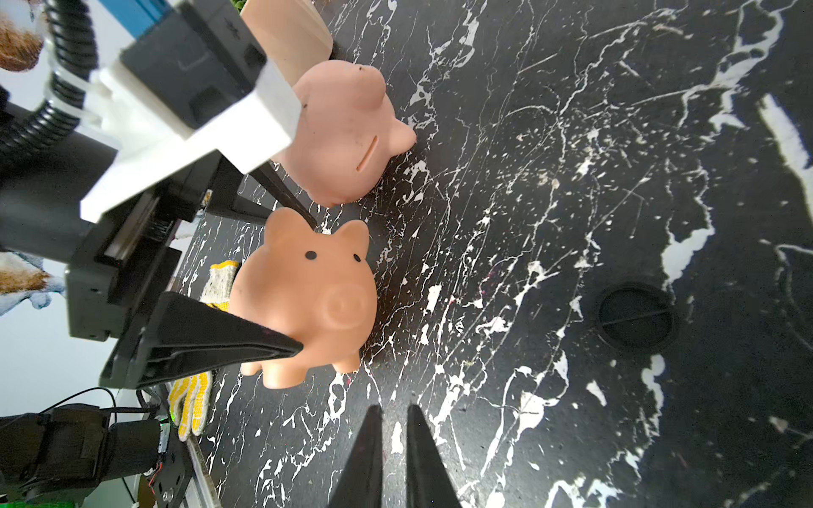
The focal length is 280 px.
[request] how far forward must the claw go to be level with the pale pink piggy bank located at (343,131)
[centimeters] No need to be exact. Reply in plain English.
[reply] Along the tool axis, the pale pink piggy bank located at (343,131) sits beyond the tool tip by 18cm.
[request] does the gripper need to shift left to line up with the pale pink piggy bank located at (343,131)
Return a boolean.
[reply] true
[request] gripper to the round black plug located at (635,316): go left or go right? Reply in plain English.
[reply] Aligning the TCP with the round black plug located at (635,316) requires a shift to the right.
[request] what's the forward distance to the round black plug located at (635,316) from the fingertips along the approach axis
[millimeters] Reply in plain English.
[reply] Counting only the direction the gripper points, the round black plug located at (635,316) is ahead of the jaw tips by 57mm.
